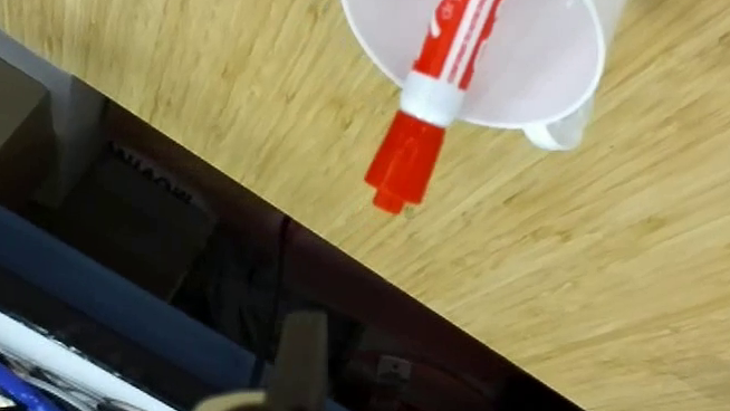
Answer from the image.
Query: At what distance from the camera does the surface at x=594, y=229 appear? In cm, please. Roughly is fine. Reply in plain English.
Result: As far as I can tell, the surface at x=594, y=229 is 41 centimetres from the camera.
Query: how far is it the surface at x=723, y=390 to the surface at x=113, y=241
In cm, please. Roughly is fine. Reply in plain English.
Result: The segment joining the surface at x=723, y=390 and the surface at x=113, y=241 has a length of 81 centimetres.
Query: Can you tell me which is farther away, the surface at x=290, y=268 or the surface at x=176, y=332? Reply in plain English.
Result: Between the surface at x=176, y=332 and the surface at x=290, y=268, the one that lies farther from the camera is the surface at x=290, y=268.
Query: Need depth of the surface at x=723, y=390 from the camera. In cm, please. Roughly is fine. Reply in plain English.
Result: The image puts the surface at x=723, y=390 at a depth of 47 centimetres.
